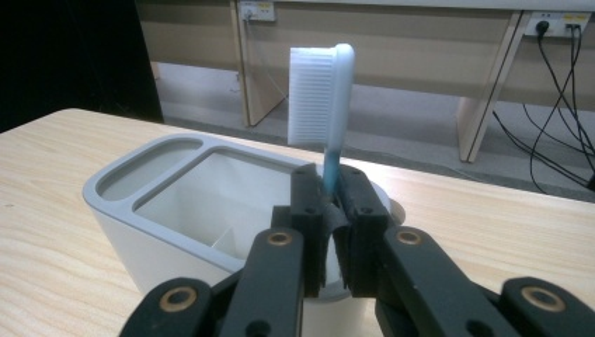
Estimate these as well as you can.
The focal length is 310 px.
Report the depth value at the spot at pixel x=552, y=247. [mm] It's roughly 264mm from the lens.
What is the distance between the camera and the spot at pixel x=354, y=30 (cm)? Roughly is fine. 134cm or so.
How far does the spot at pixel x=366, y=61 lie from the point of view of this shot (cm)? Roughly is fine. Roughly 140cm.
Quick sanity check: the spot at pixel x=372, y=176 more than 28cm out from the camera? Yes
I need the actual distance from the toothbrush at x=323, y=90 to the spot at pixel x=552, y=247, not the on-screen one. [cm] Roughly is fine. 29cm or so.
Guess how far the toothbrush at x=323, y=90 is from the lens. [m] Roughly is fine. It's roughly 0.09m from the lens.
